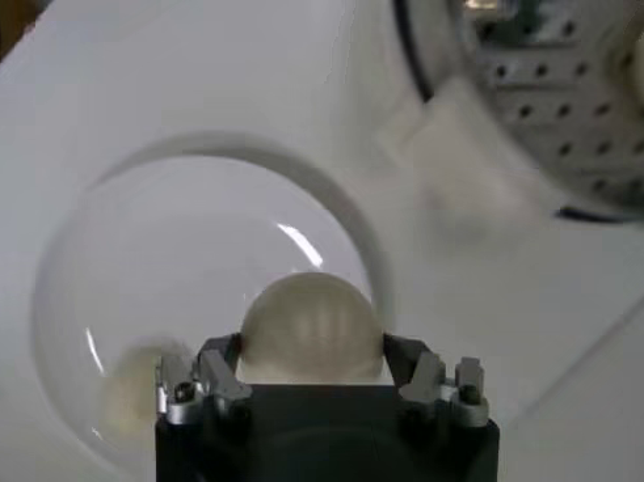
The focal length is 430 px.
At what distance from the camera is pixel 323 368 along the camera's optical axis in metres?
0.21

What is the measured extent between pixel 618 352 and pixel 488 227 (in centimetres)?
18.9

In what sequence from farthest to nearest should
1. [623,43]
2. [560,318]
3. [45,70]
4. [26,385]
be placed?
[560,318]
[26,385]
[45,70]
[623,43]

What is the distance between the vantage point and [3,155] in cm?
36.2

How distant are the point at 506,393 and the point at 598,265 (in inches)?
6.37

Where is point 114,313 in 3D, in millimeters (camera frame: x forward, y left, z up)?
(398, 199, -70)

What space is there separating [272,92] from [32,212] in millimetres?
245

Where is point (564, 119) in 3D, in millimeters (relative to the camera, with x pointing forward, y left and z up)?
(270, -146, 74)

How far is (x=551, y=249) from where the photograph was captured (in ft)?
1.46

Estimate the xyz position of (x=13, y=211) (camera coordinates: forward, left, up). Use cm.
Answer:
(37.1, 28.2, 2.7)

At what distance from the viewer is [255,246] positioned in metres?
0.40

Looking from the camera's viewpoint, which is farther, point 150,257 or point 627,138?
point 150,257

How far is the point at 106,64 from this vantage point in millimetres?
361

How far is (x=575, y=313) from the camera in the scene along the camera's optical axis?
46.0 centimetres

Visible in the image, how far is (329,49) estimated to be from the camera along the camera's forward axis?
0.38m

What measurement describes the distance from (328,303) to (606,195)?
197 mm

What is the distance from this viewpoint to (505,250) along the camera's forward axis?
1.439 feet

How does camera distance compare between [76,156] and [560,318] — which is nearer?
[76,156]

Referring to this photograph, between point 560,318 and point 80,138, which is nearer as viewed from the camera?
point 80,138

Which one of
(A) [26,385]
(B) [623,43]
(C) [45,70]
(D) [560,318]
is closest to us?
(B) [623,43]

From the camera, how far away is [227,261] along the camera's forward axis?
40.1 centimetres

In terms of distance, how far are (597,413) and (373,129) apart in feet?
1.20

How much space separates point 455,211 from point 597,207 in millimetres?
152
